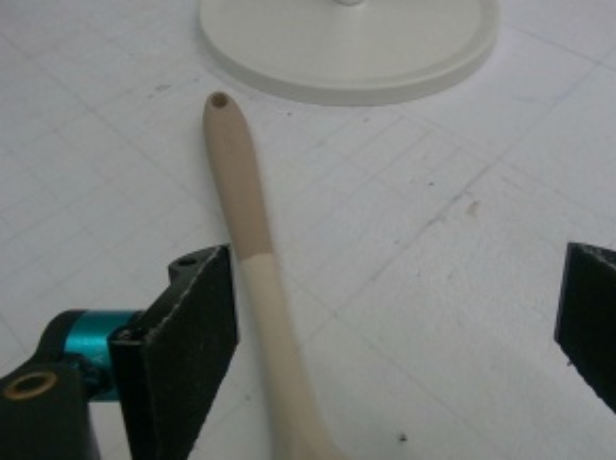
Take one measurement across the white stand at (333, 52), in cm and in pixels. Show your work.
Actual span ≈ 17.1 cm
Edges: (214, 52), (489, 52)
Apparent span = 489 - 214 = 275 px
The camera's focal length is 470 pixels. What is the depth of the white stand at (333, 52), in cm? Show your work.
Depth = focal length * actual span / apparent span = 470 * 17.1 / 275 = 29.2 cm
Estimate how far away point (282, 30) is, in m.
0.297
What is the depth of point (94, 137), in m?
0.254
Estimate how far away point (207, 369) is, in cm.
8.5
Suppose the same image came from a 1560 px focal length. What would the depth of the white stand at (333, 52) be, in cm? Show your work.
Depth = focal length * actual span / apparent span = 1560 * 17.1 / 275 = 97.0 cm
